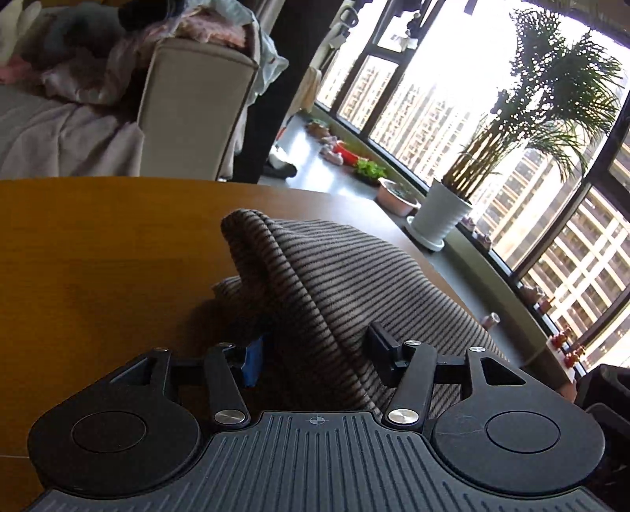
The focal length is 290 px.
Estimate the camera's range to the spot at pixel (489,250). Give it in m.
The spot at pixel (489,250) sits 1.822 metres from the camera.

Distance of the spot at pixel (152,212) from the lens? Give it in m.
The distance between the lens and the spot at pixel (152,212) is 0.242 metres.

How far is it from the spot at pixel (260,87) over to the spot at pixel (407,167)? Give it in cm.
The 3D distance between the spot at pixel (260,87) and the spot at pixel (407,167) comes to 196.0 centimetres.

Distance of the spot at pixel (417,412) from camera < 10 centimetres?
yes

